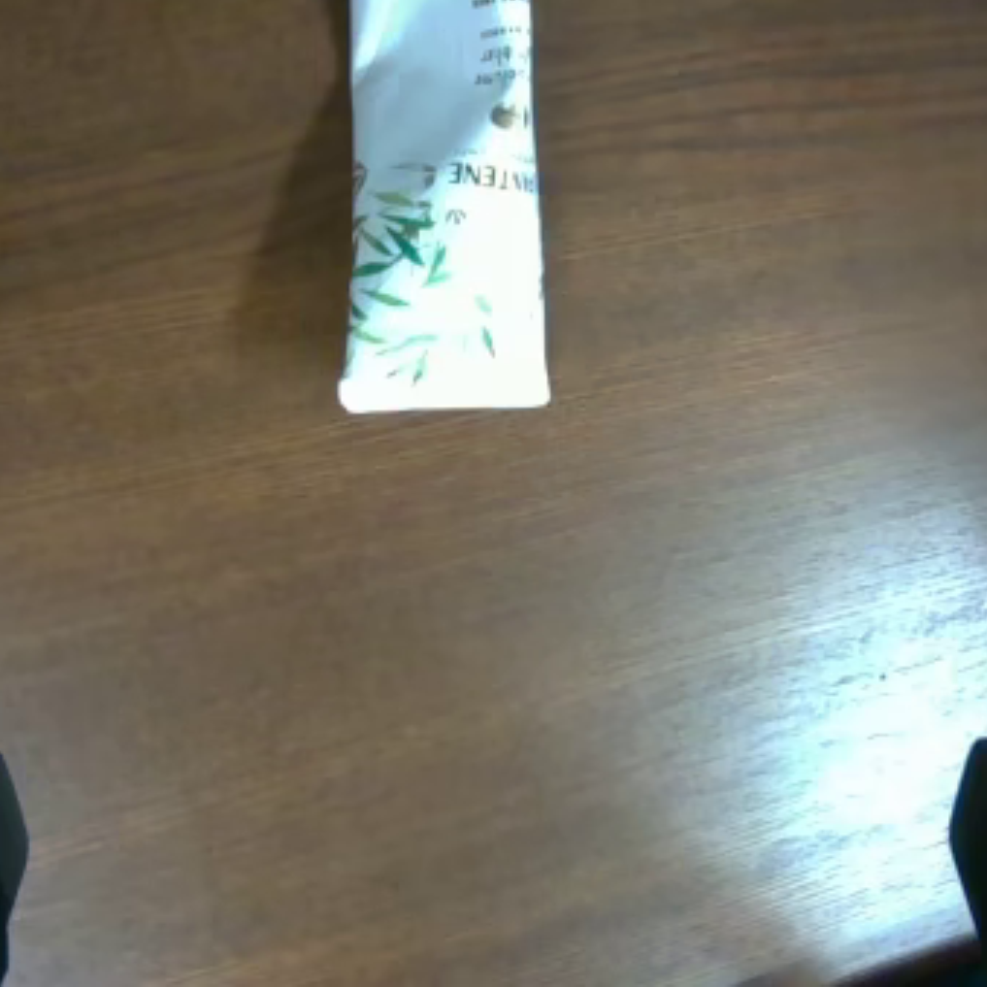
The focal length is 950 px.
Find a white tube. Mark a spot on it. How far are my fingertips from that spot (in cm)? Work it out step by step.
Where the fingertips would meet: pixel (485, 800), depth ~ 9.5 cm
White tube: pixel (444, 219), depth ~ 26.2 cm
Ahead = object depth - fingertip depth = 26.2 - 9.5 = 16.7 cm
Right of the fingertips ~ -1.3 cm
Down from the fingertips ~ -10.2 cm
Straight-line distance = sqrt(ahead**2 + right**2 + down**2) = sqrt(16.7**2 + (-1.3)**2 + (-10.2)**2) = 19.6 cm
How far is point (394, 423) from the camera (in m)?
0.30
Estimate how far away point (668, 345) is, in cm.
32.3
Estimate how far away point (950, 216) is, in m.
0.34
